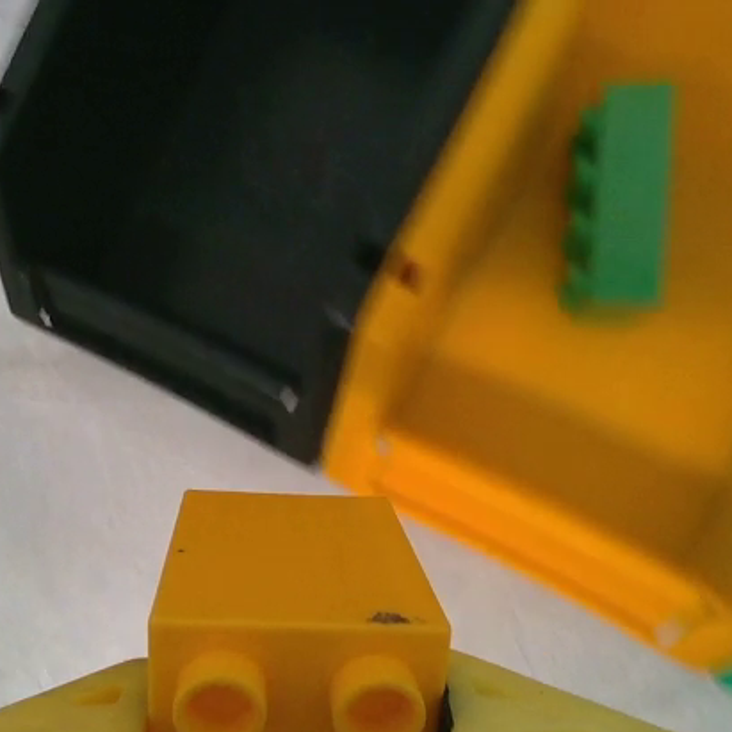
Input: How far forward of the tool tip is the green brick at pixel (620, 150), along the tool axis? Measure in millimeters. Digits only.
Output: 141
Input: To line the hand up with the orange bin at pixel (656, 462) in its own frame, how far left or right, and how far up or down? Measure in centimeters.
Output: 11.6 right; 3.3 down
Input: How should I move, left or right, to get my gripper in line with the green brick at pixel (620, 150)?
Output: right
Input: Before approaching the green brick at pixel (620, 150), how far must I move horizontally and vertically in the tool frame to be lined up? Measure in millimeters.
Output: 93 right; 57 up
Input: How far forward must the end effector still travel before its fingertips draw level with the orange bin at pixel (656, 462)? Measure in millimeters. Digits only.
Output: 124
